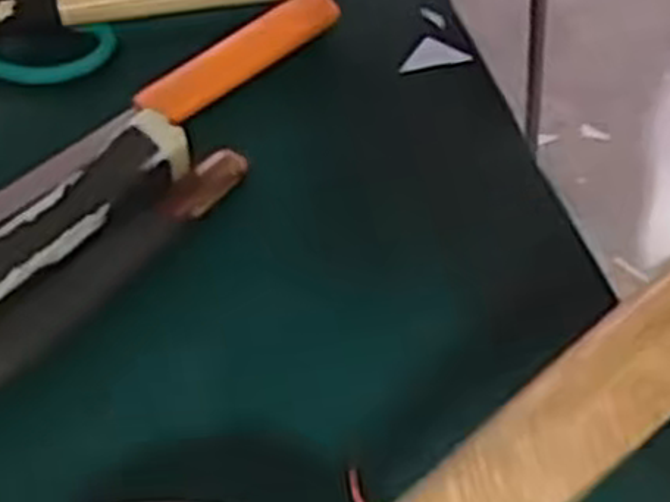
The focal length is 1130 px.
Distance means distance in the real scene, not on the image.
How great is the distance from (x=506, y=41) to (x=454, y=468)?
167.5 centimetres

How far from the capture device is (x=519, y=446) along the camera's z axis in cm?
24.9

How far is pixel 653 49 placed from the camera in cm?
190.9

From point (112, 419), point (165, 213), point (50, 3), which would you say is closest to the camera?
point (112, 419)

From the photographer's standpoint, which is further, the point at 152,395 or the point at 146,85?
the point at 146,85

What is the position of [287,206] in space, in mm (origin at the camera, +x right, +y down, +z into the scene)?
(-23, -22, 547)

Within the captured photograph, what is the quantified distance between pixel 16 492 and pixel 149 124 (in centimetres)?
18.4

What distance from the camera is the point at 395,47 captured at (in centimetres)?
61.4

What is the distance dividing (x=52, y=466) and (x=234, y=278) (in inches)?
4.55

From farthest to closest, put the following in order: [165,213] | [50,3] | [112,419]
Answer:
[50,3], [165,213], [112,419]

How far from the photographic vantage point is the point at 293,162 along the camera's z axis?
1.855ft

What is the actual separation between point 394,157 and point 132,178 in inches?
5.24

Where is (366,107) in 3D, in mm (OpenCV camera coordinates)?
(16, -75, 592)

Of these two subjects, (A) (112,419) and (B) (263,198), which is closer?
(A) (112,419)

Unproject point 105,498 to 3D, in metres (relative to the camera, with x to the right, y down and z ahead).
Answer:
(-0.098, 0.105, 0.479)

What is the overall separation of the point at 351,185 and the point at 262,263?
6.8 centimetres

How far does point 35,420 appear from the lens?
1.576 ft

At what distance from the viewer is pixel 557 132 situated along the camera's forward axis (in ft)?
5.306

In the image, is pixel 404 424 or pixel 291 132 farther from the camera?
pixel 291 132

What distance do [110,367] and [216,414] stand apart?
0.051 meters

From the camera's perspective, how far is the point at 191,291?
0.510m

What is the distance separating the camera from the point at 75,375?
1.607 ft

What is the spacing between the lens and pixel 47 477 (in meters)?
0.476
